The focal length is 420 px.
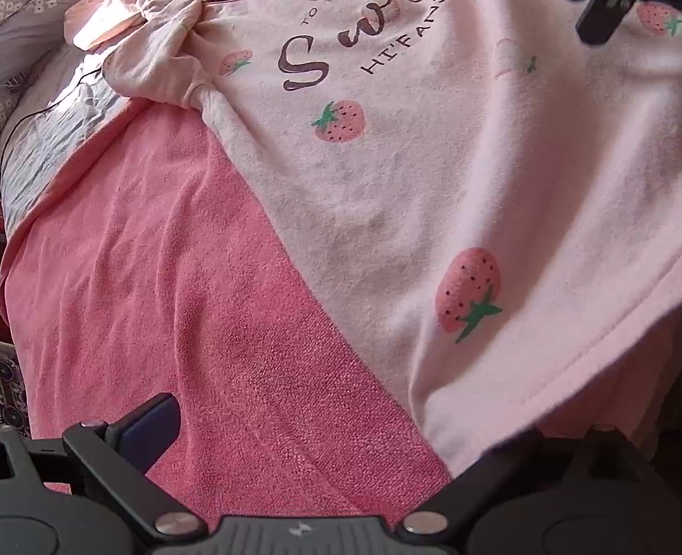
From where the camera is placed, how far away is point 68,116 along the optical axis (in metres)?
0.489

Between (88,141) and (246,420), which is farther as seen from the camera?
(88,141)

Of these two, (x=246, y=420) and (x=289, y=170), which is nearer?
(x=246, y=420)

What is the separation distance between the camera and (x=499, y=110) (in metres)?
0.174

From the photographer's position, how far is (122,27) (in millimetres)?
506

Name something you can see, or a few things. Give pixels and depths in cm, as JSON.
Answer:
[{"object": "pink blanket", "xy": [166, 295], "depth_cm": 23.0}, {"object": "grey patterned quilt", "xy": [3, 46], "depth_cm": 59.7}]

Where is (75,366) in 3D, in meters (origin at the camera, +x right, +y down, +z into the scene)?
(-0.180, 0.060, 0.242)

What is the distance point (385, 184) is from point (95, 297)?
214 mm

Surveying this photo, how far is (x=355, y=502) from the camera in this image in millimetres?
152

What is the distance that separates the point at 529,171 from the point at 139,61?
35.1 centimetres

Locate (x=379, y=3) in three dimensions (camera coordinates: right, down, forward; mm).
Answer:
(32, -198, 258)

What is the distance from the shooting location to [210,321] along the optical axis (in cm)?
20.9

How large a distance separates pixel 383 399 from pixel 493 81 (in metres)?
0.160

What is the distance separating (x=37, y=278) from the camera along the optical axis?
1.058 ft

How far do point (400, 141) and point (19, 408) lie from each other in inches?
57.50

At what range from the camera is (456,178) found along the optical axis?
180 millimetres

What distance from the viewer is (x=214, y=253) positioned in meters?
0.230
